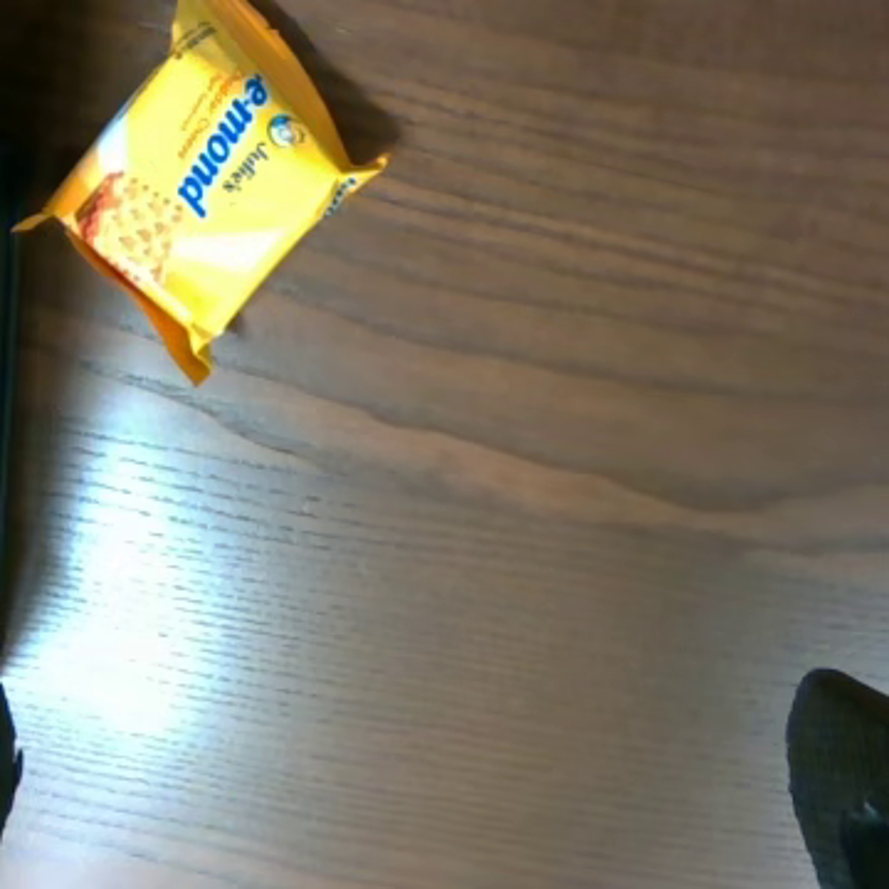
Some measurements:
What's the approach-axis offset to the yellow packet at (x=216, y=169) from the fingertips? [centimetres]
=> 12.4
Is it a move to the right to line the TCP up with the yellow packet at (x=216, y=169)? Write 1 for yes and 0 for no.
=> 0
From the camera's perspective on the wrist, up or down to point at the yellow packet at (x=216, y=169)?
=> up
